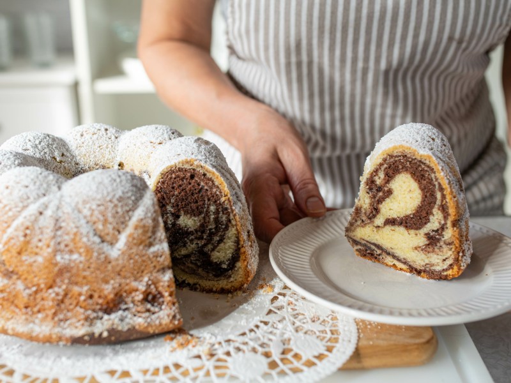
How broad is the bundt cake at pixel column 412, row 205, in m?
0.085 m

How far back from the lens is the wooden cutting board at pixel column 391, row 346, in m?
0.512 m

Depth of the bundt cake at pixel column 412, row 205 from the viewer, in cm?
59.0 cm

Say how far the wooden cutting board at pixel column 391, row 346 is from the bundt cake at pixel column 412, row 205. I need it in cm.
12.1 cm

